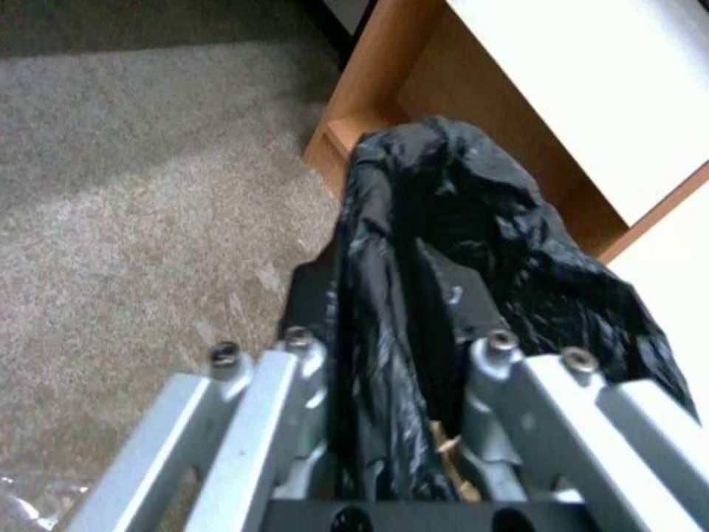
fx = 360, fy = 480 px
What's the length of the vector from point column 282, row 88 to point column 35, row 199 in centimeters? 44.2 centimeters
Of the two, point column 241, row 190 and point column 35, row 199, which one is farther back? Point column 241, row 190
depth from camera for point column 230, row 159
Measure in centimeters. 51.5 centimeters
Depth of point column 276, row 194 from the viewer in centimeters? 53.7 centimeters
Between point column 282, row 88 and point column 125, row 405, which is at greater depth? Point column 282, row 88
